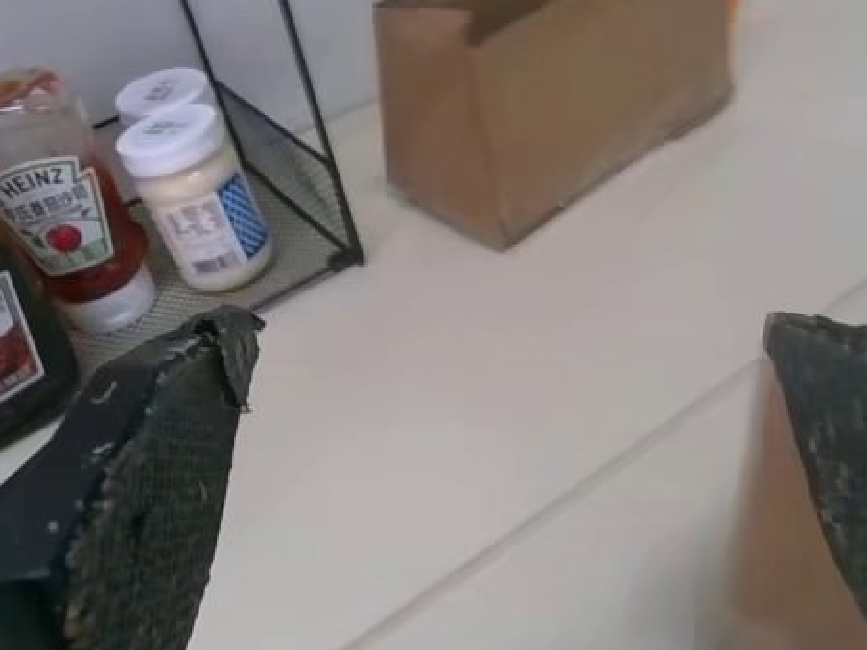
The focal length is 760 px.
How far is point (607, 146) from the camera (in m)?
0.458
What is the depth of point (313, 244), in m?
0.480
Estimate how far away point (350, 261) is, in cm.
45.3
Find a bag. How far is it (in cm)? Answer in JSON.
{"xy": [511, 114], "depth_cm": 39.7}
